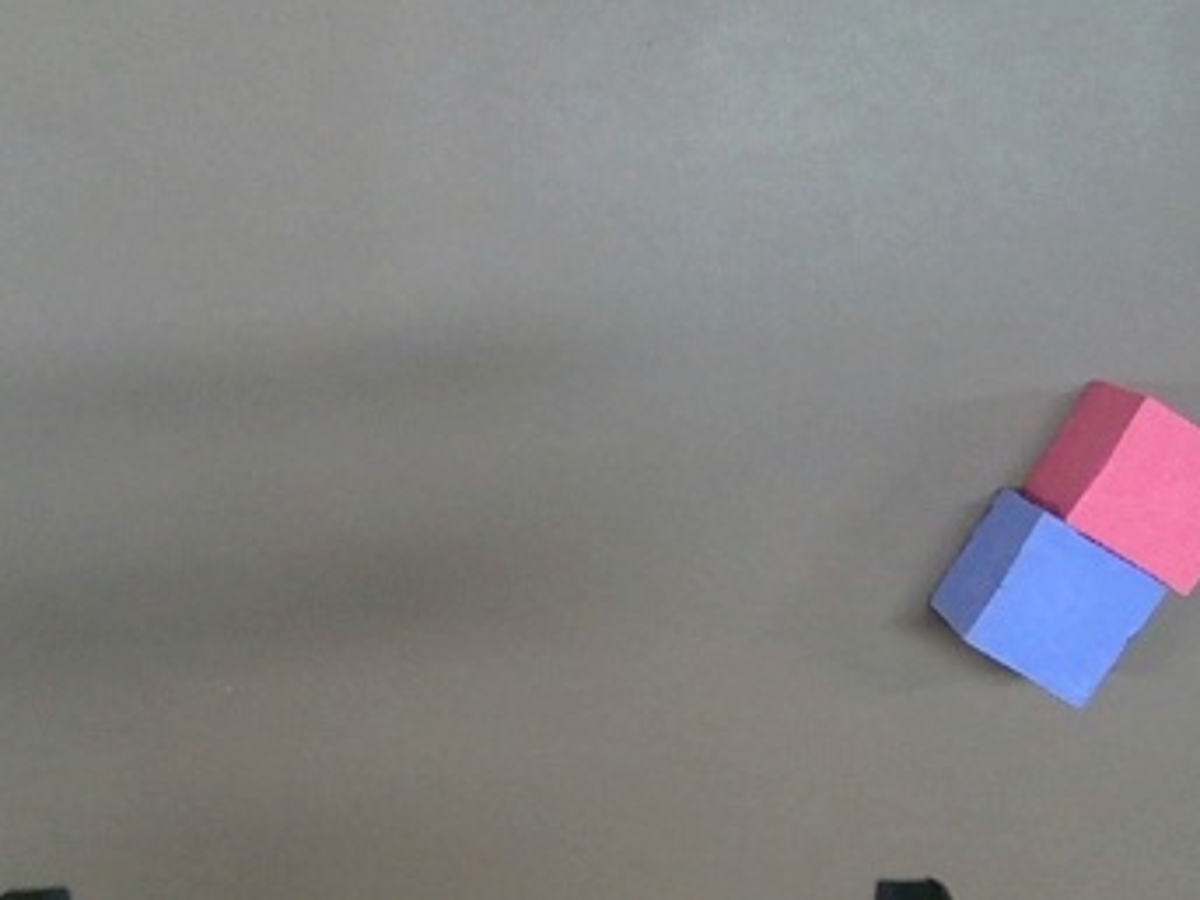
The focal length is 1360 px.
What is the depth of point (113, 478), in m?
0.612
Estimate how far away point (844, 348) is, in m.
0.588
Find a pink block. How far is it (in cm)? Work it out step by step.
Location: (1131, 474)
Edges: (1107, 544), (1185, 419)
Size in pixels = √((1185 − 1107)² + (544 − 419)²) = 147 px
Real size ≈ 5.8 cm
Depth = focal length × real size / size in pixels = 1360 × 5.8 / 147 = 53.7 cm
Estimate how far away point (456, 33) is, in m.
0.577
